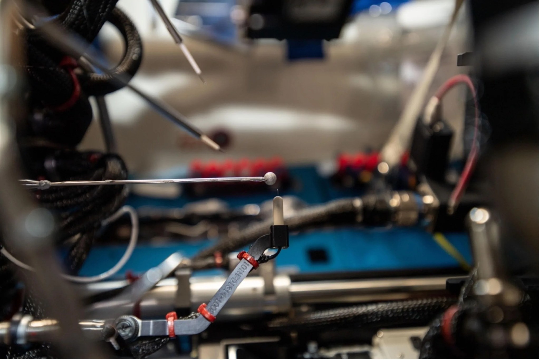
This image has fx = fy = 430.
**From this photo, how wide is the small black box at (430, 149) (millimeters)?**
21 mm

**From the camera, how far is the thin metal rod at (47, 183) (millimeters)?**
134 mm

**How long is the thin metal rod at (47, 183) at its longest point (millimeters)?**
79 mm

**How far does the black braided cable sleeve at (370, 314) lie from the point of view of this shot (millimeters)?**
174 mm

